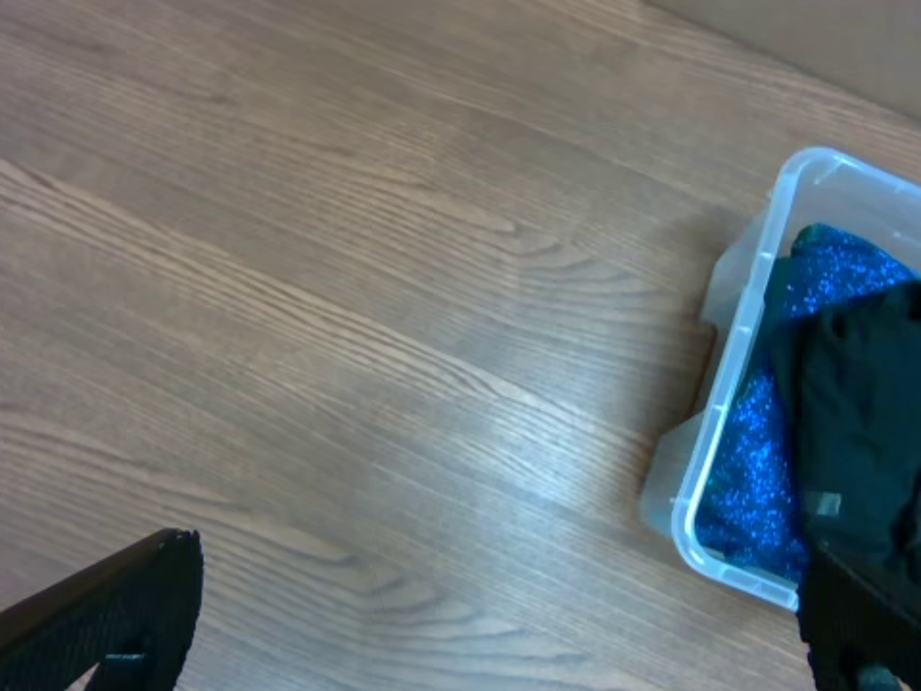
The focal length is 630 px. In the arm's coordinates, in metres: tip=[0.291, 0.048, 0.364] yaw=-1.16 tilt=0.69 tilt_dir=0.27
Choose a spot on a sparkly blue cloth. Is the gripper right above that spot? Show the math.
Sparkly blue cloth: at (833, 269)
Where the gripper would land: (436, 508)
Gap right in the image ≈ 0.243 m
Gap up in the image ≈ 0.150 m
Image right, in the arm's axes = (cos(yaw), sin(yaw)) = (cos(-1.16), sin(-1.16)) = (0.399, -0.917)
Image up, in the arm's axes = (-sin(yaw), cos(yaw)) = (0.917, 0.399)
Move = gap right × image right + gap up × image up = 0.243 × (0.399, -0.917) + 0.150 × (0.917, 0.399) = (0.235, -0.163) m
New position = tip + move = (0.291, 0.048) + (0.235, -0.163) = (0.526, -0.115) m
Distance to move = √(0.235² + (-0.163)²) = 0.286 m
Lined up (within 0.02 m)? 0.286 ≥ 0.02, so no
